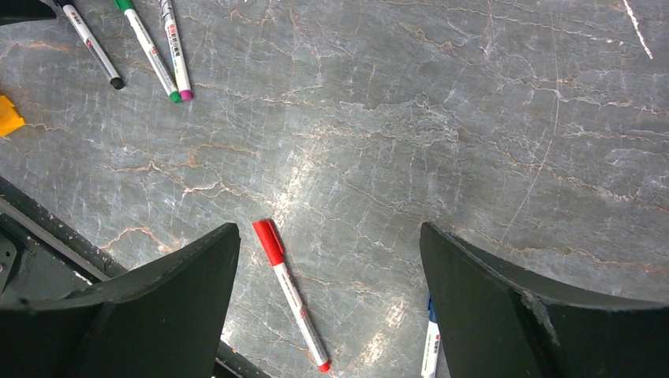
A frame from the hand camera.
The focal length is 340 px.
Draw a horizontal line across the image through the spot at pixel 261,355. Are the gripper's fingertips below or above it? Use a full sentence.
In the image, the gripper's fingertips are above the spot at pixel 261,355.
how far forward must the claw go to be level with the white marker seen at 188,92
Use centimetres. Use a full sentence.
In the pointing direction, the distance still to close between the jaws and the white marker seen at 188,92 is 18.2 centimetres.
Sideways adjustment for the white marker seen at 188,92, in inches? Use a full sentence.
The arm's lateral step to align the jaws with the white marker seen at 188,92 is 5.1 inches left.
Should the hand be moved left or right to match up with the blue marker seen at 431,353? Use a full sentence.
For alignment with the blue marker seen at 431,353, the direction of travel is right.
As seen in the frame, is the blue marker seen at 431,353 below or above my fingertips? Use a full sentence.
The blue marker seen at 431,353 appears below the fingertips in the frame.
